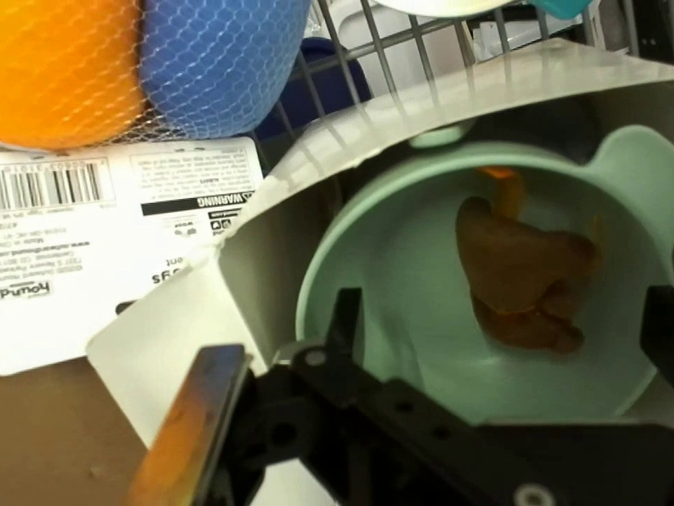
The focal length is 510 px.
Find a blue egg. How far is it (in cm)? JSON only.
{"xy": [219, 50], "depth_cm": 18.0}
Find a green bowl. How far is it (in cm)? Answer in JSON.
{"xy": [387, 250], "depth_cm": 19.8}
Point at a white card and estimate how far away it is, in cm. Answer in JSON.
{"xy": [88, 220], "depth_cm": 19.0}
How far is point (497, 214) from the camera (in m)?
0.18
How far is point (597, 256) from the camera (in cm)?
17.0
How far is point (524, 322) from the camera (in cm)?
18.4
